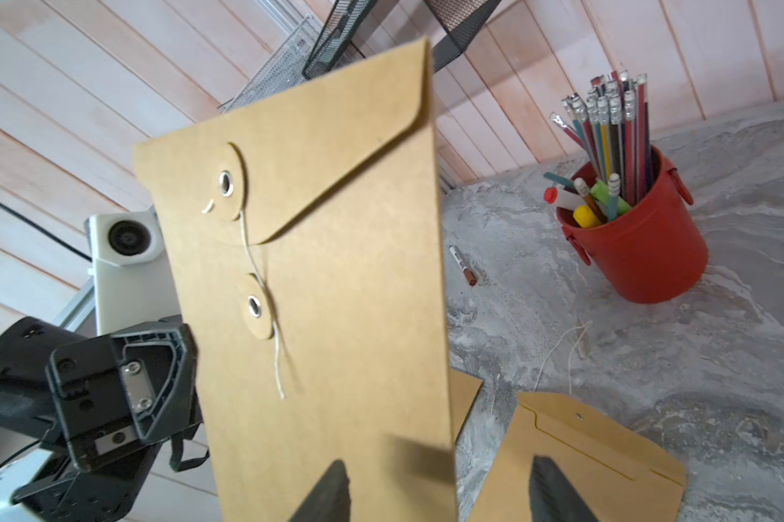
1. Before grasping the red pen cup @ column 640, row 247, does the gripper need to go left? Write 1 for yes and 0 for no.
0
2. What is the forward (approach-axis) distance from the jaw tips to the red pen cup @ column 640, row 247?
231 mm
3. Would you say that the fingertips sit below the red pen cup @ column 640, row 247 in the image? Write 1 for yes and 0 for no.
1
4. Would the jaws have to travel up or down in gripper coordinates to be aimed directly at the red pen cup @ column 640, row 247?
down
